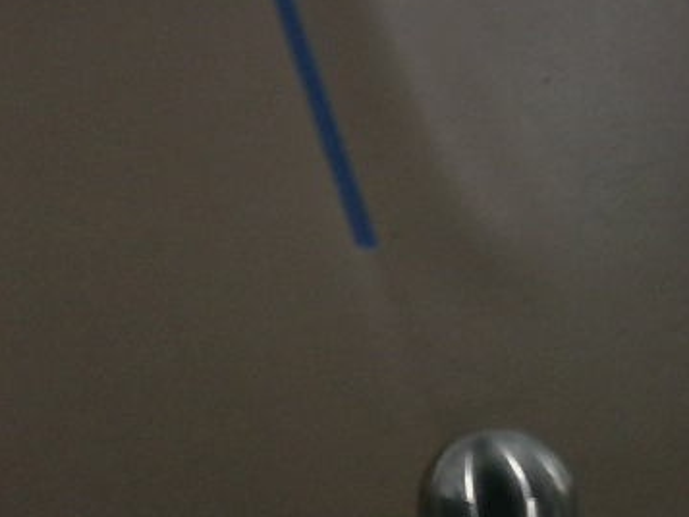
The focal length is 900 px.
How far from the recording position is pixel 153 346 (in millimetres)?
389

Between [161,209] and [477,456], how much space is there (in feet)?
1.044

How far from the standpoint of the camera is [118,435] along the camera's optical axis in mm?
370

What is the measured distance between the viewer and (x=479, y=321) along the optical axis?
397mm

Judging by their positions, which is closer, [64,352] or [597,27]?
[64,352]

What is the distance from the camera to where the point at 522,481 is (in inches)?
4.74

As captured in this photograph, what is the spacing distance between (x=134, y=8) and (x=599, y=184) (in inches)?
9.94

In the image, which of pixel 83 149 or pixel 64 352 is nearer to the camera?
pixel 64 352

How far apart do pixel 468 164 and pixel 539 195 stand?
3.8 centimetres

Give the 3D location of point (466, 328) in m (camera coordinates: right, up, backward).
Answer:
(0.054, -0.031, -0.395)

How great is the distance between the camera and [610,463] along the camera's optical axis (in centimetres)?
36.6

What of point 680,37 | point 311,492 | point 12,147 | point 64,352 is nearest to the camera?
point 311,492

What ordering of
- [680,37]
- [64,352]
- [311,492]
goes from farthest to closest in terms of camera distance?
[680,37], [64,352], [311,492]

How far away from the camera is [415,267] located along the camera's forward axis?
410 mm

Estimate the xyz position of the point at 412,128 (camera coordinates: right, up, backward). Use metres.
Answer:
(0.034, 0.064, -0.449)

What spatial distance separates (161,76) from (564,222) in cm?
21.0

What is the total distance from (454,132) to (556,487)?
333 millimetres

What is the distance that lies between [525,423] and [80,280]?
0.665ft

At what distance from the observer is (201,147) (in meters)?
0.440

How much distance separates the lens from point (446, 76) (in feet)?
1.526

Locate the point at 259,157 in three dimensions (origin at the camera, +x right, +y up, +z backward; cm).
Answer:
(-4.0, 4.8, -43.8)

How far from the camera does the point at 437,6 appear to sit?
0.489 meters

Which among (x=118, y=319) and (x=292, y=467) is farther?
(x=118, y=319)
